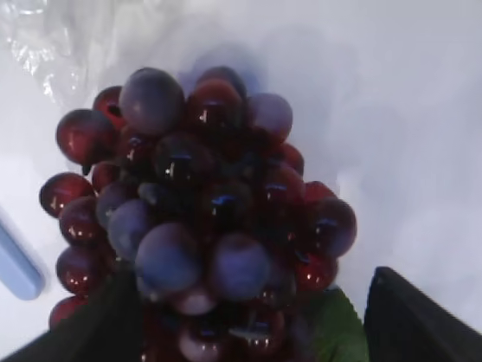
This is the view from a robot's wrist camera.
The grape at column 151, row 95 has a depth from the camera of 0.124 meters.
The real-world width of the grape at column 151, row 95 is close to 0.019 meters.
